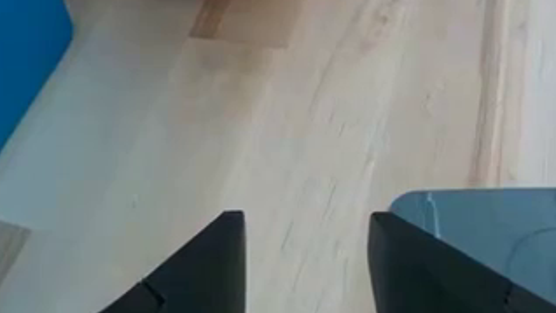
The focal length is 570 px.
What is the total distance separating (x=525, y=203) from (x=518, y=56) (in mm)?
62

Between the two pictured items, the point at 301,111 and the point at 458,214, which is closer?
the point at 458,214

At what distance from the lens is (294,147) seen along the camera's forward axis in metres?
0.199

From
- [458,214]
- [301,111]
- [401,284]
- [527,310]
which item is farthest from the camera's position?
[301,111]

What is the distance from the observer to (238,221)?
10.2 centimetres

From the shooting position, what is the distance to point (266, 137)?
0.203m

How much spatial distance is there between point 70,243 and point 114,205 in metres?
0.019

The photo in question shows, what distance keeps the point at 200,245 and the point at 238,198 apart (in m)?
0.103

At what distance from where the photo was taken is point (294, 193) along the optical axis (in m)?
0.190

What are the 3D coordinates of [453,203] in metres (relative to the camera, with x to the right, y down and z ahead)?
(0.053, 0.014, 0.175)

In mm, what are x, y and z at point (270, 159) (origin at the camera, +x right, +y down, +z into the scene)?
(-3, 1, 198)

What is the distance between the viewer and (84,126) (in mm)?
216

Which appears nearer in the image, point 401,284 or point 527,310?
point 527,310

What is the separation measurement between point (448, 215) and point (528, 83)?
0.063m

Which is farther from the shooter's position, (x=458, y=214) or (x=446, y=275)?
(x=458, y=214)

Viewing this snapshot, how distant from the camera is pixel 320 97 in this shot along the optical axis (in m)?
0.209

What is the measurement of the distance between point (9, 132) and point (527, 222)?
186 mm

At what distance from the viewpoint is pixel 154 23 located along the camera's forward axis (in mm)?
241

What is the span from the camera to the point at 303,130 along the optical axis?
20.2 centimetres

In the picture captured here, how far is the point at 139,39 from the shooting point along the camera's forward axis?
9.32 inches

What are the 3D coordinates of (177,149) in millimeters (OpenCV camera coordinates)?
(-37, -3, 205)

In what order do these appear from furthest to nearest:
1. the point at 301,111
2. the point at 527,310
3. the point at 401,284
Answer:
the point at 301,111
the point at 401,284
the point at 527,310

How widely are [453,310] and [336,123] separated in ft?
0.439
